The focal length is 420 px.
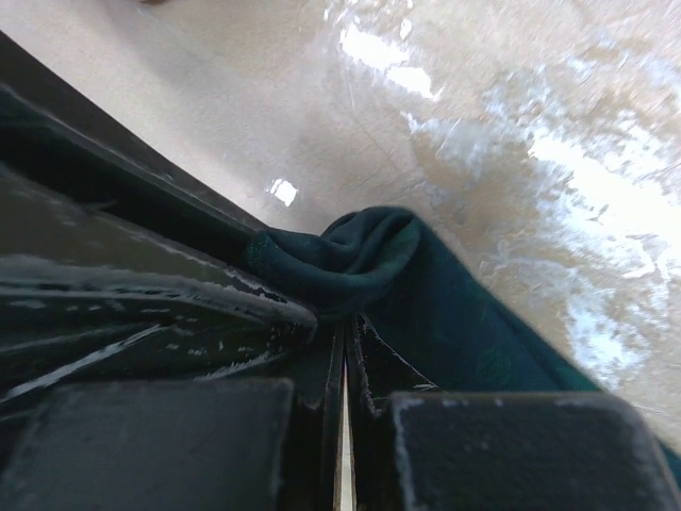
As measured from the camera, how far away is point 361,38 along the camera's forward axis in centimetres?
14.6

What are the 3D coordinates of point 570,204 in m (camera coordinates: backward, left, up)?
(-0.129, -0.069, 0.018)

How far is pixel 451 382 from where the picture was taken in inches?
5.79

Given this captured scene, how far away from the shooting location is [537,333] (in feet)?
0.45

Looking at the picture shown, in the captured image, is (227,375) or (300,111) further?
(300,111)

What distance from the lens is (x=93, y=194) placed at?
0.06 metres

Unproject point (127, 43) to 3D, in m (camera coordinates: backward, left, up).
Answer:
(-0.185, 0.099, 0.098)

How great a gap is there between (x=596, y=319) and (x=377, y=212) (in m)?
0.08

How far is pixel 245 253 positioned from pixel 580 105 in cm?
10.9

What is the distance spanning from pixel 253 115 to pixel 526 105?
3.96 inches

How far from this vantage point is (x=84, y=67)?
7.72 inches

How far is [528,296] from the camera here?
138 mm

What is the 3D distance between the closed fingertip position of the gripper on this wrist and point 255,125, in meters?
0.08

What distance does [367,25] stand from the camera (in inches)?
5.70

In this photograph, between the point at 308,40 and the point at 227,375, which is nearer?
the point at 227,375

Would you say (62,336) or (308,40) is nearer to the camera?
(62,336)

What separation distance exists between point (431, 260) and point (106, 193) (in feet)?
0.35

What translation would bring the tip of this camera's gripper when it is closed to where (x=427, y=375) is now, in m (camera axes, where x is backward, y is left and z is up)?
(-0.001, -0.030, -0.023)

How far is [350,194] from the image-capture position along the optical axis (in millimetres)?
156

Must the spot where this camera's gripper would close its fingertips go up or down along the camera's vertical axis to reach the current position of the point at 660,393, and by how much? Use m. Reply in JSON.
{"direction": "down", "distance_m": 0.023}

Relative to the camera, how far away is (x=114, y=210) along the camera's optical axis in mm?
65

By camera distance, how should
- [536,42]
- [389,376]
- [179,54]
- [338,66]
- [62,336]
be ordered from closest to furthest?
1. [62,336]
2. [389,376]
3. [536,42]
4. [338,66]
5. [179,54]

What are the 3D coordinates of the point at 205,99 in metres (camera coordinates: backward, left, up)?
(-0.174, 0.060, 0.068)

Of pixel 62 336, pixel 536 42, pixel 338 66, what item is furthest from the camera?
pixel 338 66

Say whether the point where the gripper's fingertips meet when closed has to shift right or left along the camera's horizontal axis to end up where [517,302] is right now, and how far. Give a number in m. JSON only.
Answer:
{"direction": "right", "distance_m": 0.058}

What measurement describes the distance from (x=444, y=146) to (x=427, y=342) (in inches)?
2.69

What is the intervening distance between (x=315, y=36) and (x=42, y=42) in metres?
0.15
